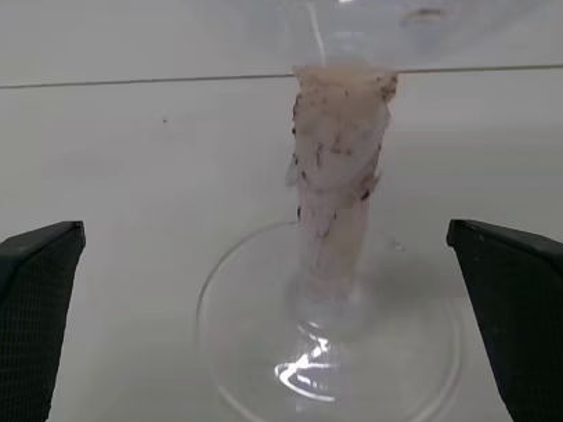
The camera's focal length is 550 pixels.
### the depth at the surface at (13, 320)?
The surface at (13, 320) sits 6.6 cm from the camera.

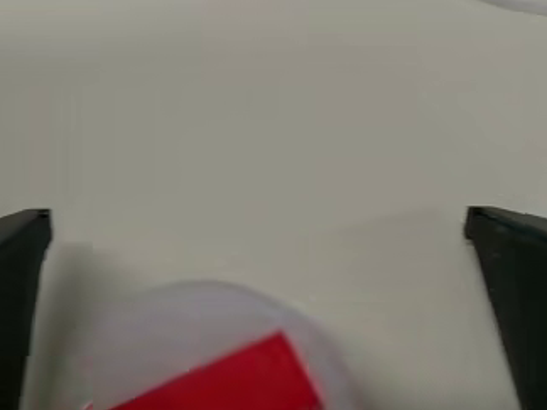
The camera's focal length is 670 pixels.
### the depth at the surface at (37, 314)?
The surface at (37, 314) sits 10.8 cm from the camera.

